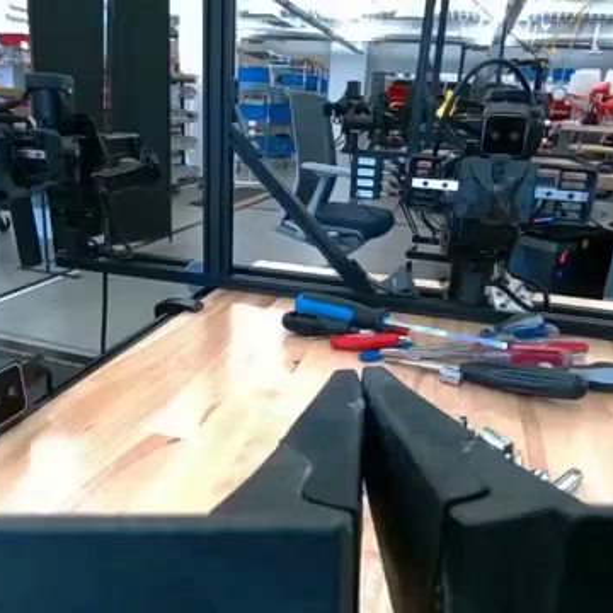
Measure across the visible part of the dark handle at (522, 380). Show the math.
Actual size ≈ 11.2 cm
Edge pixels: (463, 375), (588, 386)
Size in the image = √((588 - 463)² + (386 - 375)²) = 125 px
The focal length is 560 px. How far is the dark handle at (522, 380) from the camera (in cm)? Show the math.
Depth = focal length × actual size / size in the image = 560 × 11.2 / 125 = 50.2 cm
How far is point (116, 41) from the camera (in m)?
2.849
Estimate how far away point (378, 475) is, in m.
0.085
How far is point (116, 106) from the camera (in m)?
2.928
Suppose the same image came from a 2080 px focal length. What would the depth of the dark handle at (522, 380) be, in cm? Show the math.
Depth = focal length × actual size / size in the image = 2080 × 11.2 / 125 = 186.4 cm
